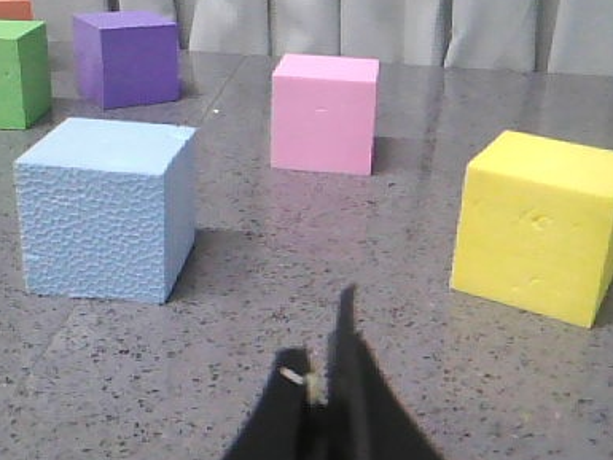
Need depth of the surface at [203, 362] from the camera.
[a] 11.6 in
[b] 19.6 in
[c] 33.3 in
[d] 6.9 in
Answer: a
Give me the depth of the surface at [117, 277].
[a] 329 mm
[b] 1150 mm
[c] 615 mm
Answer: a
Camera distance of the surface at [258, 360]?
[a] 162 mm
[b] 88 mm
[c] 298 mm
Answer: c
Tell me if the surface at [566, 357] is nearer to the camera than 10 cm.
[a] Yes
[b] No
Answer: b
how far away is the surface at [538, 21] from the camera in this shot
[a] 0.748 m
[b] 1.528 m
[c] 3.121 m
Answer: a
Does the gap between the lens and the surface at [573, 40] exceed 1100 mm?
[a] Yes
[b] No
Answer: b
